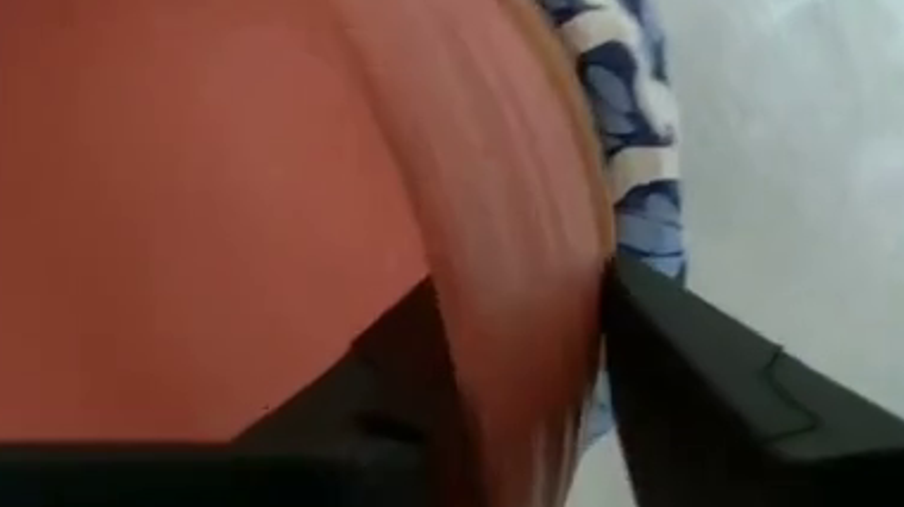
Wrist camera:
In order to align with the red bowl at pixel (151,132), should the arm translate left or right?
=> left
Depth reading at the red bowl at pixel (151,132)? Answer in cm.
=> 16.1 cm
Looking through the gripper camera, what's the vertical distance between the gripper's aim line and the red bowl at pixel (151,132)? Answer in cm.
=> up: 0.4 cm
